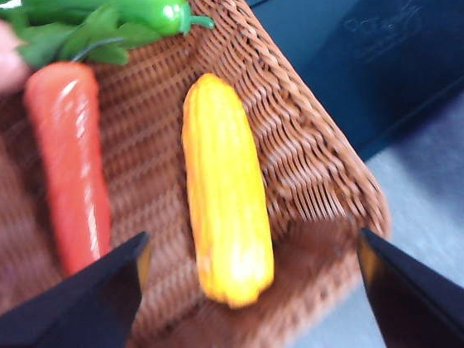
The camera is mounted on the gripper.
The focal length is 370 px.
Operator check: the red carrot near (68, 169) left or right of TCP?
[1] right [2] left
[2]
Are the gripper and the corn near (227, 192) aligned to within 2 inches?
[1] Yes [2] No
[1]
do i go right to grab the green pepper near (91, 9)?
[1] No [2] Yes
[1]
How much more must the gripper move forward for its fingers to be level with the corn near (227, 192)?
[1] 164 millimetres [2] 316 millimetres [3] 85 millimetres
[3]
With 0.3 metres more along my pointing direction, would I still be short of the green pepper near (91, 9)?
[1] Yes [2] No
[2]
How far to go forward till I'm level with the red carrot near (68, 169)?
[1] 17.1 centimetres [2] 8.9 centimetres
[2]
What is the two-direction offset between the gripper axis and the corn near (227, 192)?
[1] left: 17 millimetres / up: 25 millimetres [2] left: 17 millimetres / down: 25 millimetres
[2]
